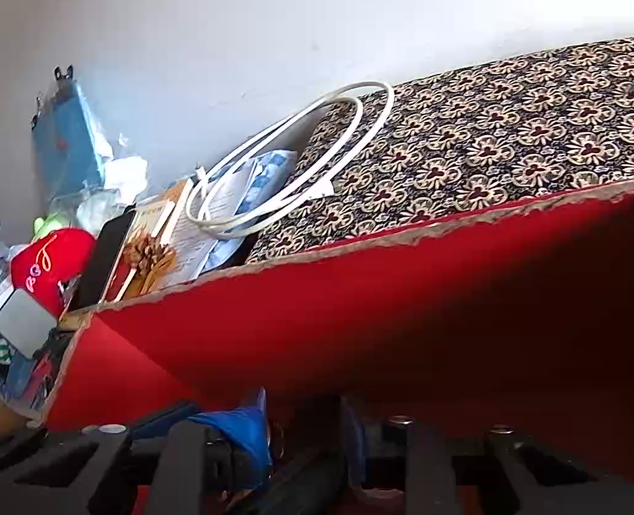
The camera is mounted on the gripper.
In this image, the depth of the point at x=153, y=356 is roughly 26.8 cm.
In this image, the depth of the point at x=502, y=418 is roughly 20.6 cm.
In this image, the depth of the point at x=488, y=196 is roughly 32.4 cm.
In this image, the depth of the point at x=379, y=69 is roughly 52.1 cm.
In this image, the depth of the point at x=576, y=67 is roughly 36.3 cm.
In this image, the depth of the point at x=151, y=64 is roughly 61.9 cm.
